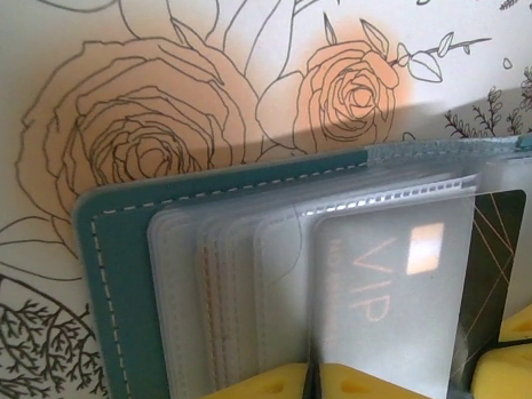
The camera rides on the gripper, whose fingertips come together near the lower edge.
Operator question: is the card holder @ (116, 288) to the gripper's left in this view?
Yep
